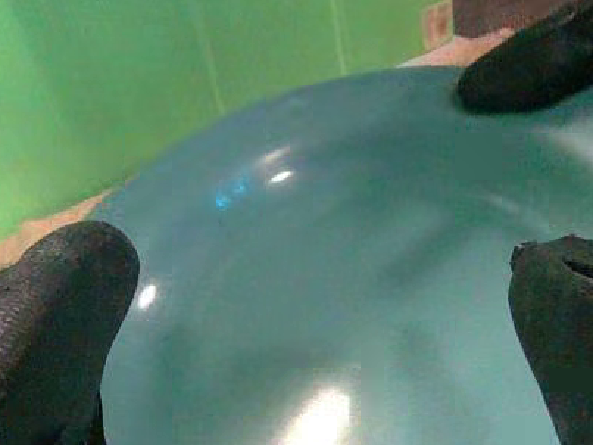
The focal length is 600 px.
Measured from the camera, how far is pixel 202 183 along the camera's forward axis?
240mm

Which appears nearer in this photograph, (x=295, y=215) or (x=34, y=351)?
(x=34, y=351)

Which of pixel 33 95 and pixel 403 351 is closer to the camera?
pixel 403 351

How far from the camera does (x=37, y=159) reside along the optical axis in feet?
0.93

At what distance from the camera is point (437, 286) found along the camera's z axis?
20.2 centimetres

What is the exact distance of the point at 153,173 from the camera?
0.24m

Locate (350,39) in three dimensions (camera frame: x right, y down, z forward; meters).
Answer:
(0.031, -0.105, 0.338)

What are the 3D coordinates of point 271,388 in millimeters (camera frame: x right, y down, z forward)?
(-8, 51, 187)

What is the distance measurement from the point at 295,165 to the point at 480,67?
0.08m

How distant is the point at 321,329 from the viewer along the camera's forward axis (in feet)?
0.66

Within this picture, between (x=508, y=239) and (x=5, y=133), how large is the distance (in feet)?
0.74

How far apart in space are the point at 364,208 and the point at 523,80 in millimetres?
74

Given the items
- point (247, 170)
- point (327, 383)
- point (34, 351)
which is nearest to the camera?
point (34, 351)

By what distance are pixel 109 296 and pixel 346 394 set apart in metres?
0.11

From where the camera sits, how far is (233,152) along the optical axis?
0.24 m

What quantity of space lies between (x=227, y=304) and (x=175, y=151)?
7.1cm

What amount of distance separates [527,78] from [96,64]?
0.624 feet

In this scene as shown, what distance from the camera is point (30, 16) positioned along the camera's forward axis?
256 mm

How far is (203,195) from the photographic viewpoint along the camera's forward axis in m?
0.24

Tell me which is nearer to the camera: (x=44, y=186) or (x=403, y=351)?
(x=403, y=351)

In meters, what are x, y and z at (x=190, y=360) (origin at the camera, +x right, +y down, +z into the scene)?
(-0.035, 0.046, 0.199)

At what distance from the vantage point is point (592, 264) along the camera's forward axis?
8.9 cm

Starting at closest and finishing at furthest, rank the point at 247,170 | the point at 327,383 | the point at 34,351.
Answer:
1. the point at 34,351
2. the point at 327,383
3. the point at 247,170
